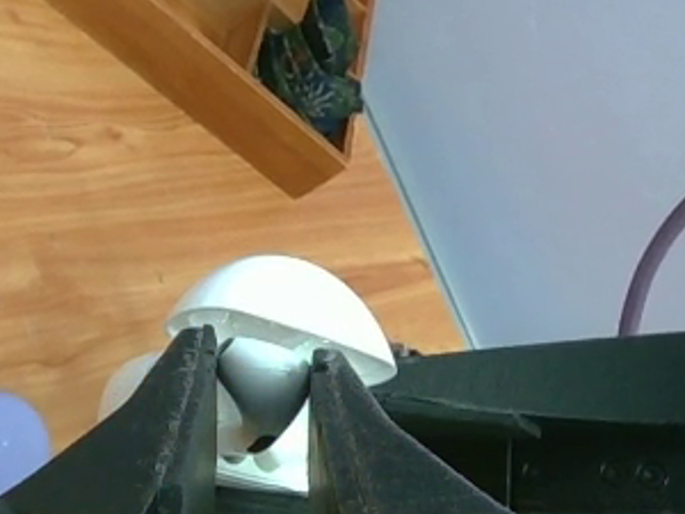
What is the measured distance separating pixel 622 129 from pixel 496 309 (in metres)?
0.184

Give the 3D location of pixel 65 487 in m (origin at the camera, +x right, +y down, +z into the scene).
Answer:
(-0.027, 0.022, 0.083)

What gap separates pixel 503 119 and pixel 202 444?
2.234 feet

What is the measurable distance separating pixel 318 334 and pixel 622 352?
0.266 feet

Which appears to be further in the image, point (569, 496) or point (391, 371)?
point (569, 496)

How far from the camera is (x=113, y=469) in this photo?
0.293ft

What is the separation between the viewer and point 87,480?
0.282 ft

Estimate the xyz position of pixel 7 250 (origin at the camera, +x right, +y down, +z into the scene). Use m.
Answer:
(-0.159, -0.003, 0.412)

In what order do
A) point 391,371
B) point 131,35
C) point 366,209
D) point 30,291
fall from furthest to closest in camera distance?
point 366,209 → point 131,35 → point 30,291 → point 391,371

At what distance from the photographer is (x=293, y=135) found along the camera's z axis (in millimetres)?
557

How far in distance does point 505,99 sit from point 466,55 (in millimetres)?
52

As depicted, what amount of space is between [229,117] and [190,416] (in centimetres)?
46.1

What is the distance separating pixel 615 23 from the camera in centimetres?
69.5

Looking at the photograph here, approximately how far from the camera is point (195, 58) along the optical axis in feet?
1.708

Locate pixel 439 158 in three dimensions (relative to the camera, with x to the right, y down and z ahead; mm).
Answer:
(84, -86, 796)

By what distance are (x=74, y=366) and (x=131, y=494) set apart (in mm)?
350

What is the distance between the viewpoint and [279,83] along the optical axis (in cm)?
55.9

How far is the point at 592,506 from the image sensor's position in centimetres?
20.7

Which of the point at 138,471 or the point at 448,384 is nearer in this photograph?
the point at 138,471

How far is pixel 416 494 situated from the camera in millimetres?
86

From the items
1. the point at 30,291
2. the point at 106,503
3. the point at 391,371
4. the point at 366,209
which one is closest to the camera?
the point at 106,503

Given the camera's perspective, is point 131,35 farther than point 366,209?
No

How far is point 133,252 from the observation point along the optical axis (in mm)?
472
